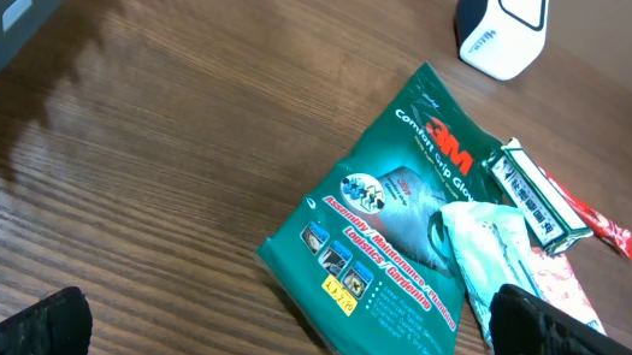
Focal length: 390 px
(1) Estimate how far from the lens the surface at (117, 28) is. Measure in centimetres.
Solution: Depth: 27.1 cm.
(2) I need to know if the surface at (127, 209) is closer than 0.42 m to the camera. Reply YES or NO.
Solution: YES
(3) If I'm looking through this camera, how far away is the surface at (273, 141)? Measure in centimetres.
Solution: I'd say 29.1 cm.
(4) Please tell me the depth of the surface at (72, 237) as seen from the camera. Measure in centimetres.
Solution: It's roughly 19.7 cm from the lens.
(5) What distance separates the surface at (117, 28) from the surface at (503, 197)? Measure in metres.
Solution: Around 0.362 m, point to point.
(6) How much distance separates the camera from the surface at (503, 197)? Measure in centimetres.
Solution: Looks like 38.1 cm.
